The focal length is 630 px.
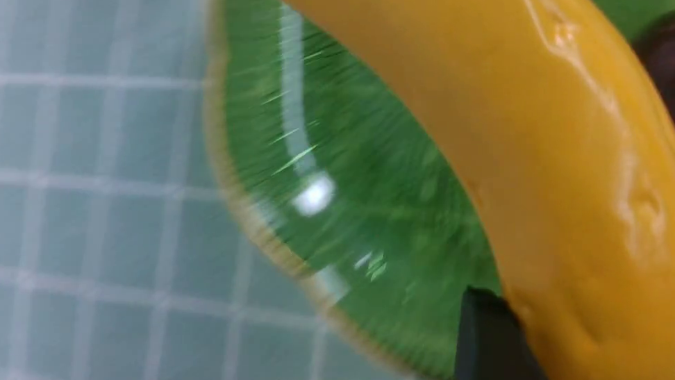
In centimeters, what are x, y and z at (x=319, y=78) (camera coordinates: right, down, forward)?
(-0.7, -4.7, 26.3)

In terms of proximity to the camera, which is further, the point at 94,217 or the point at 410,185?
the point at 94,217

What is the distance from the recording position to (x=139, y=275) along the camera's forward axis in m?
0.317

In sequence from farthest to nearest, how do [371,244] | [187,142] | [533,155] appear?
[187,142] > [371,244] > [533,155]

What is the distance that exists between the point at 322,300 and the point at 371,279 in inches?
1.70

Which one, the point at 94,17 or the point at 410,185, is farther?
the point at 94,17

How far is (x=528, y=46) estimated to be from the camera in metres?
0.089

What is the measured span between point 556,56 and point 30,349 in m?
0.338

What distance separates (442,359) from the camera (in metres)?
0.218

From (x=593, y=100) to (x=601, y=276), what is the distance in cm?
2.5

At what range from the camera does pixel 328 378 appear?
0.272m

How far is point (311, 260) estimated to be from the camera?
0.242 m

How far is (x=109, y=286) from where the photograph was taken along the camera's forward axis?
0.324 metres

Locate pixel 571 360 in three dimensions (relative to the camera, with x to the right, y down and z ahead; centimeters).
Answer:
(3.6, 2.6, 9.6)

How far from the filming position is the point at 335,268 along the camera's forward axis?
24.0 cm

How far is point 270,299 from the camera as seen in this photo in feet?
0.938

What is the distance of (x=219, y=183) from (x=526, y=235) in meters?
0.223

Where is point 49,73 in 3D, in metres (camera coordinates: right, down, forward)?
(-0.161, -0.066, 0.354)

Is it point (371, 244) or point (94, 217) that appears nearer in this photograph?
point (371, 244)

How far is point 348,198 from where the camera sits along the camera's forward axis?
25.5 cm

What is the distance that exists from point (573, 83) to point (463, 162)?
0.022 metres

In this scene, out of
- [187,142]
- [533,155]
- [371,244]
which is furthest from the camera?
[187,142]

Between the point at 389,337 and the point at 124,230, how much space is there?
0.163 m
